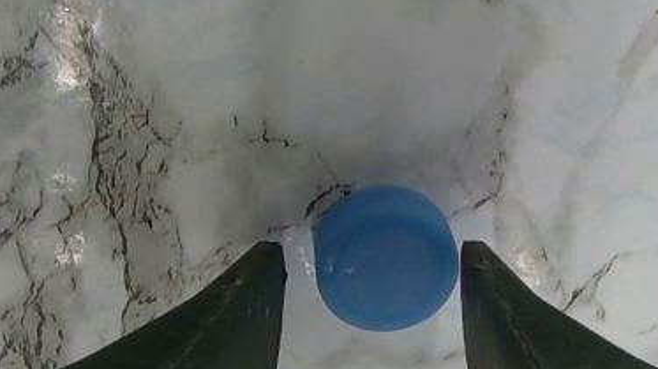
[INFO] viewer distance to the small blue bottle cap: 6 inches
